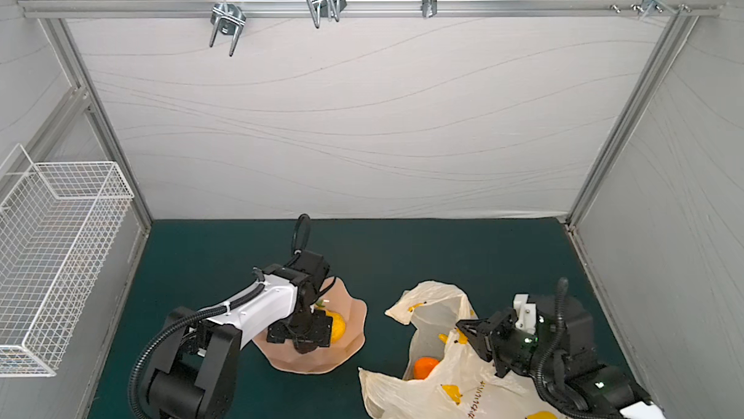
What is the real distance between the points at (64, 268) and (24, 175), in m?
0.250
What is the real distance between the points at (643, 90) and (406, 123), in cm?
50.6
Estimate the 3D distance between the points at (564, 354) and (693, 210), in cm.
52.3
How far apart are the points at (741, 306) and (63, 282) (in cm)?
107.2
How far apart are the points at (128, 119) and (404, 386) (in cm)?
85.2
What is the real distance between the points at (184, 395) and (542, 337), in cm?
46.3
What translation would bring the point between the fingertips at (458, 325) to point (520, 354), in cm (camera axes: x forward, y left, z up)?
-12.5, -6.0, -2.4
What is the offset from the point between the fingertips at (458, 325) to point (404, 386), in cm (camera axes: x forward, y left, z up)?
-5.6, 10.2, -9.0
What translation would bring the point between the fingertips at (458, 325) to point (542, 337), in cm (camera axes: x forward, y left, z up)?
-17.6, -7.0, 0.9
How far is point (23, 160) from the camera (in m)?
0.777
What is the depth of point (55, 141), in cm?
83.3
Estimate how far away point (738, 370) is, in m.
0.764
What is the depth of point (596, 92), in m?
1.000
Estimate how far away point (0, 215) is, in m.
0.701
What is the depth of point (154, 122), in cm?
103.5
